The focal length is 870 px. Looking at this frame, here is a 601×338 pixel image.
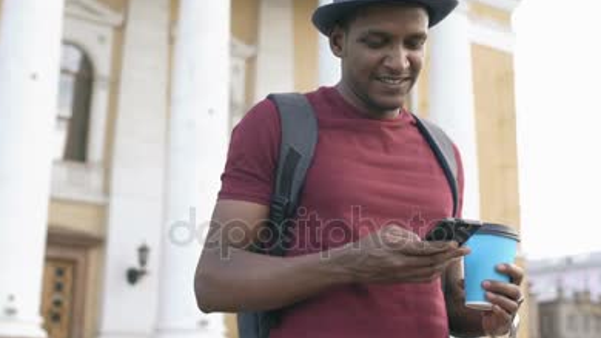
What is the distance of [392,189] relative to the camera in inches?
87.2

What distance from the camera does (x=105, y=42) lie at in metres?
20.8

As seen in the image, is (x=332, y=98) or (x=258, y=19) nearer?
(x=332, y=98)

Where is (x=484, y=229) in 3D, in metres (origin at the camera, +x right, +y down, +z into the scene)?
(0.45, 0.15, 2.13)

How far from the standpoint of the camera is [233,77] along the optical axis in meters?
22.5

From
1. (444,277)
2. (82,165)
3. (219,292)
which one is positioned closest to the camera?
(219,292)

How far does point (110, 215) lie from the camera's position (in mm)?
20152

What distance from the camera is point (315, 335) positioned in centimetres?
205

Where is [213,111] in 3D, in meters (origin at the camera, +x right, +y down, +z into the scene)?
(-1.62, -1.06, 16.24)

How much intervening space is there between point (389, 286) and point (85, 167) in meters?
18.8

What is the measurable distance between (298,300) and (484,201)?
887 inches

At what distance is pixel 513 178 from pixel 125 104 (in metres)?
11.1

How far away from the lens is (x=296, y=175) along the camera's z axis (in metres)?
2.14

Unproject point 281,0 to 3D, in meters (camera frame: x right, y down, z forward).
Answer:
(-0.52, -4.56, 23.58)

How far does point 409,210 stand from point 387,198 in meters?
0.07

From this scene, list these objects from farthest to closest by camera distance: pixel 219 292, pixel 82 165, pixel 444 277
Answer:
pixel 82 165
pixel 444 277
pixel 219 292

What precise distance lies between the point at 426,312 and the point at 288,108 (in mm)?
611

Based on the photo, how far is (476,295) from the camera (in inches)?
86.7

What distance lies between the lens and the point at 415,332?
2103 mm

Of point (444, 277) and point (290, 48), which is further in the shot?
point (290, 48)

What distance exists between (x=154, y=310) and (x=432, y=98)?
809 centimetres

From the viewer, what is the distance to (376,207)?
2181 mm

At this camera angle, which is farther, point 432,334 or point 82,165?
point 82,165
